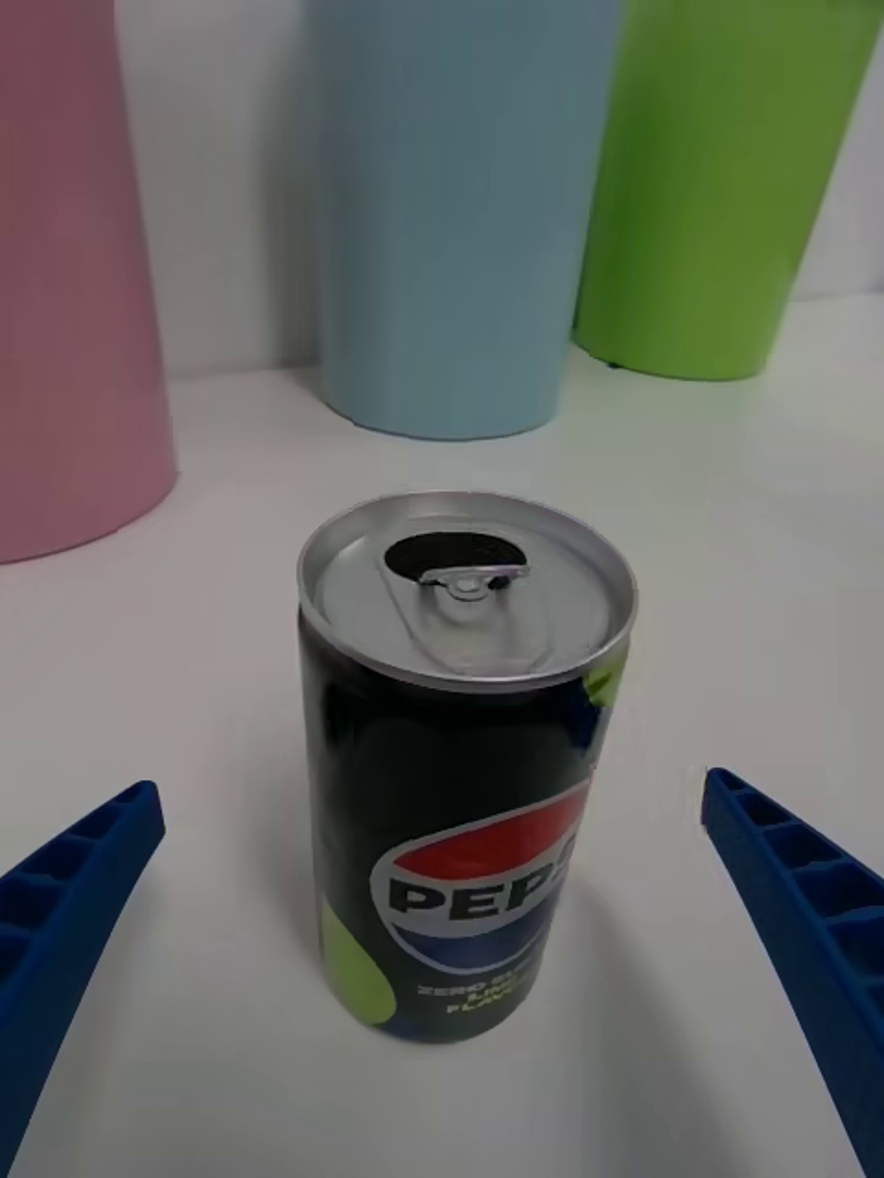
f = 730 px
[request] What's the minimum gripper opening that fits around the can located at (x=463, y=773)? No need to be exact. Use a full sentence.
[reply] The true width of the can located at (x=463, y=773) is 5 cm.
